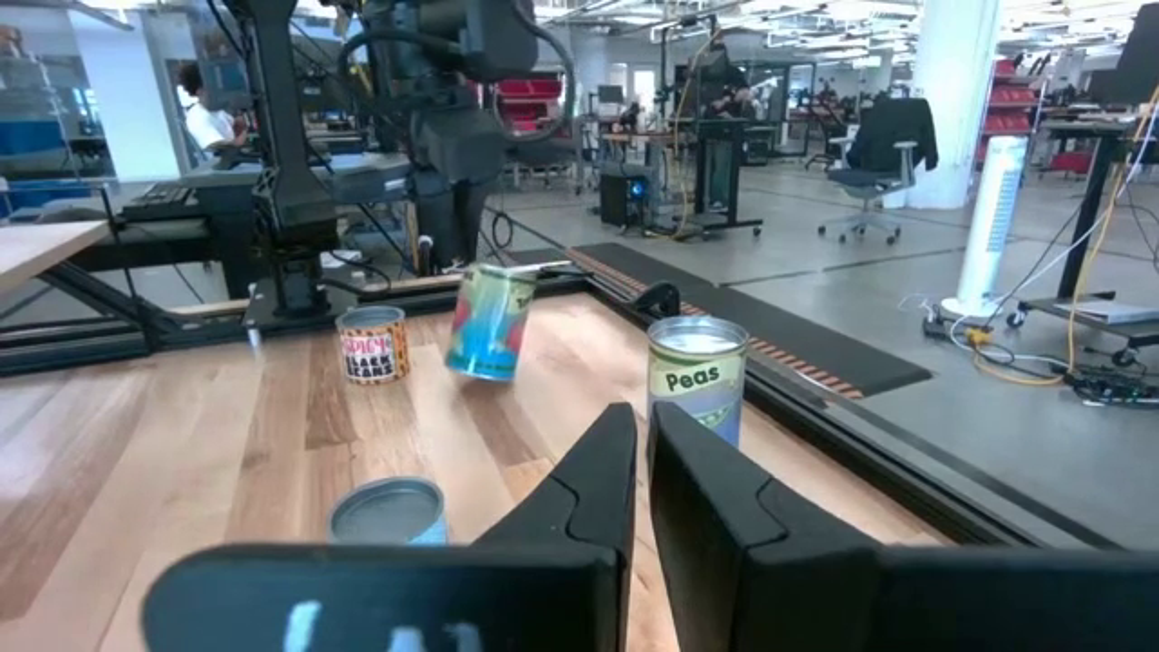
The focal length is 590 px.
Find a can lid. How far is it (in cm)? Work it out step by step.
Position in the image: (701, 335)
Edges: (649, 335), (747, 335)
Size in the image = 747 - 649 = 98 px
Real size ≈ 6.7 cm
Depth = focal length * real size / size in the image = 590 * 6.7 / 98 = 40.3 cm
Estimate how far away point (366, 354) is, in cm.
55.8
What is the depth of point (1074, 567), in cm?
3.5
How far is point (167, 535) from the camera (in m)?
0.366
